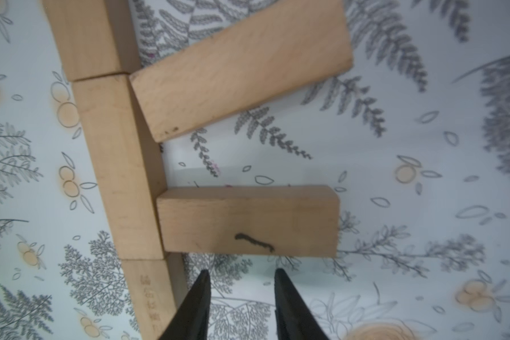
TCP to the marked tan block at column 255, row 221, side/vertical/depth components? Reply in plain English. You'd move 6 millimetres right, 35 millimetres up and 0 millimetres forward.
